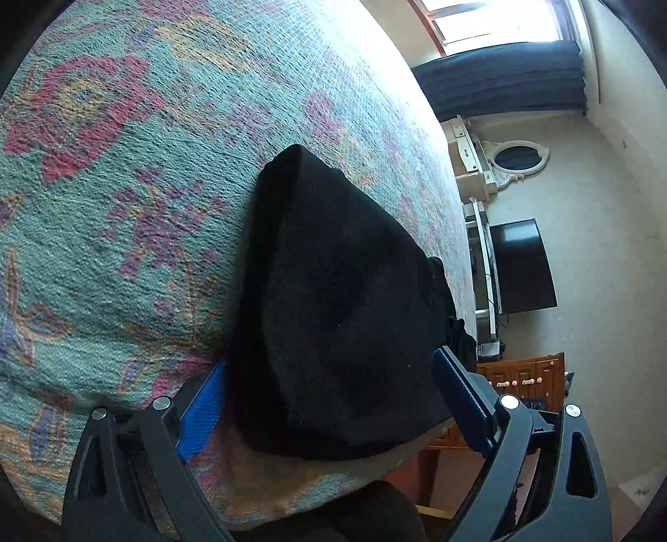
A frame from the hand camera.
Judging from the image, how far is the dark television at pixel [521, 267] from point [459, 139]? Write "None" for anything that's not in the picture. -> 65 inches
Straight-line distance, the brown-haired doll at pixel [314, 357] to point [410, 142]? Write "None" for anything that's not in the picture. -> None
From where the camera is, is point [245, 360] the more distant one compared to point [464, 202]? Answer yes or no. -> no
